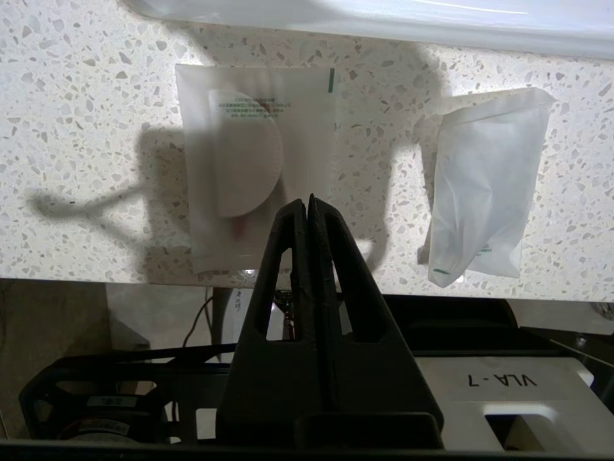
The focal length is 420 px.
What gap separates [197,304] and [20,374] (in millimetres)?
560

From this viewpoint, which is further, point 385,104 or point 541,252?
point 541,252

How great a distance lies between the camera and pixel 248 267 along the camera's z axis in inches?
8.23

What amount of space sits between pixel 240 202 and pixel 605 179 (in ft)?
0.591

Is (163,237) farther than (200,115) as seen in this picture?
Yes

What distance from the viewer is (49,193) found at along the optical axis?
0.187 metres

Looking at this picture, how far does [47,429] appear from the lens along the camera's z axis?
13.11 inches

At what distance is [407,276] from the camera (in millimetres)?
231

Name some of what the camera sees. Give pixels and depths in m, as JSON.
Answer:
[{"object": "crumpled translucent sachet", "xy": [480, 193], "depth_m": 0.185}, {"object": "flat sachet", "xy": [304, 109], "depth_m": 0.177}]

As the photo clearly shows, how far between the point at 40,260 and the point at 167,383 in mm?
182

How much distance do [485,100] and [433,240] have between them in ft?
0.222

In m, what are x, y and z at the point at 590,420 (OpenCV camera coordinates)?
(0.219, 0.147, 0.338)

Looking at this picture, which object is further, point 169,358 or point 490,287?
point 169,358

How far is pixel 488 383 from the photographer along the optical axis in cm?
36.1

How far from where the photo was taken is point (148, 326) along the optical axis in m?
1.256

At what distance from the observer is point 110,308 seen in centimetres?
120.8

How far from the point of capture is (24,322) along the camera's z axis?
0.718 m

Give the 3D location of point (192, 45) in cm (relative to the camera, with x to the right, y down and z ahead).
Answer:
(-4.7, -7.5, 16.6)
